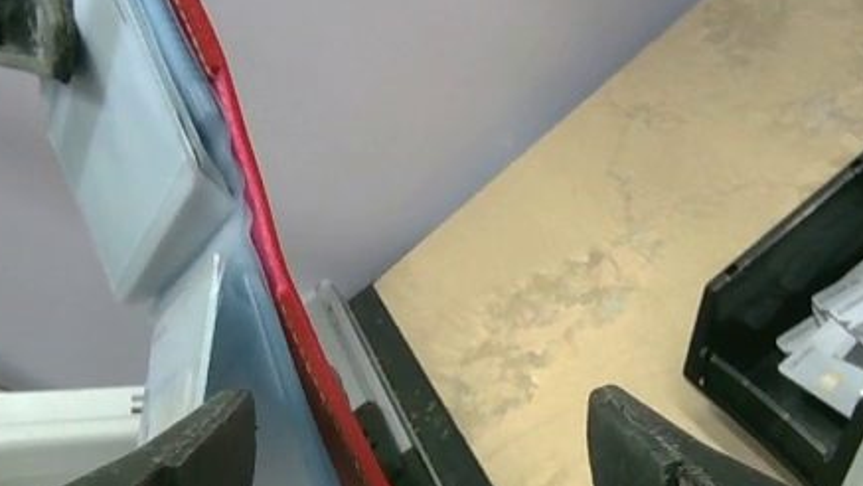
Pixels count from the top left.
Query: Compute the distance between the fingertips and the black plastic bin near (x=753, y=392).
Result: 324 mm.
